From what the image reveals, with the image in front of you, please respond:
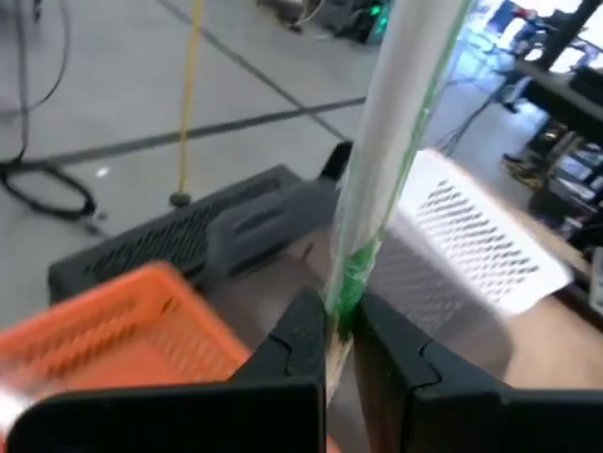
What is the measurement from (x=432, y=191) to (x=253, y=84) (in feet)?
7.793

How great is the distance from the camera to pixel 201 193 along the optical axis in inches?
65.84

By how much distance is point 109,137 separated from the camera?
1.713 meters

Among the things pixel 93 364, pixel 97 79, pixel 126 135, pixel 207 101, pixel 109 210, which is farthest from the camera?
pixel 207 101

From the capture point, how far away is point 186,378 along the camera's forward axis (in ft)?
0.815

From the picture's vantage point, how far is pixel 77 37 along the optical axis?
2236 millimetres

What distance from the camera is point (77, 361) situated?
228mm

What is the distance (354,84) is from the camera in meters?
3.329

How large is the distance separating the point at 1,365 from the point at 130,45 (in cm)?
263.0

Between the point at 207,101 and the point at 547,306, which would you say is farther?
the point at 207,101

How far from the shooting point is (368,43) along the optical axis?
440.2cm

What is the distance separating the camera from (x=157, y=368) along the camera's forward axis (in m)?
0.252

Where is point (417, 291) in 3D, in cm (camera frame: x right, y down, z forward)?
(9.3, 5.2, 32.5)

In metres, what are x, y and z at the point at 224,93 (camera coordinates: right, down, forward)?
(-0.455, -0.780, 2.396)

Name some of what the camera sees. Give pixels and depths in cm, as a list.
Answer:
- green toothbrush (383, 150): 6.7 cm

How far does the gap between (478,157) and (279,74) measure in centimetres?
162.7

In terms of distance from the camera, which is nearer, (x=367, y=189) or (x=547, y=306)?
(x=367, y=189)

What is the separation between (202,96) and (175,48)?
1.899 feet
